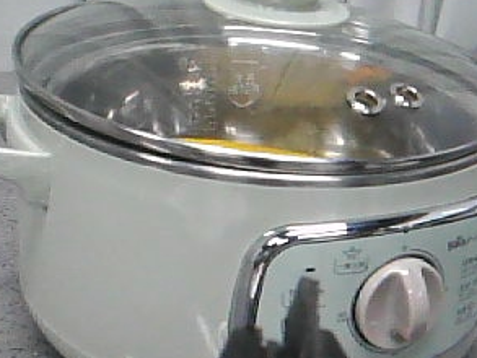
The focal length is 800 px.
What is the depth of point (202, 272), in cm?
30.4
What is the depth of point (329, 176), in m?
0.291
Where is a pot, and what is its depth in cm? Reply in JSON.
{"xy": [212, 148], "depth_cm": 29.0}
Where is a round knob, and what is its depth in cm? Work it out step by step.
Position in the image: (399, 300)
Opposite edges: (364, 338), (434, 267)
Apparent size = sqrt((434 - 364)**2 + (338 - 267)**2) = 100 px
True size ~ 3.9 cm
Distance = focal length * true size / apparent size = 800 * 3.9 / 100 = 31.2 cm
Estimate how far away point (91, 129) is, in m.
0.309
